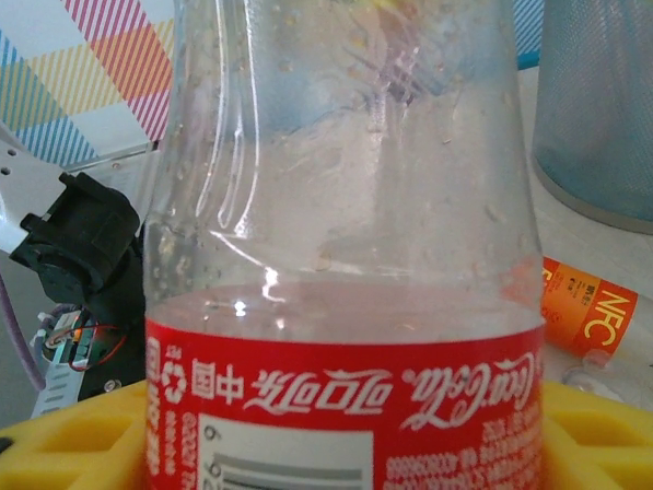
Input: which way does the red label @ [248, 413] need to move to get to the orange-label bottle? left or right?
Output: right
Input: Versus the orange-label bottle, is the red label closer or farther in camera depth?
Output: closer
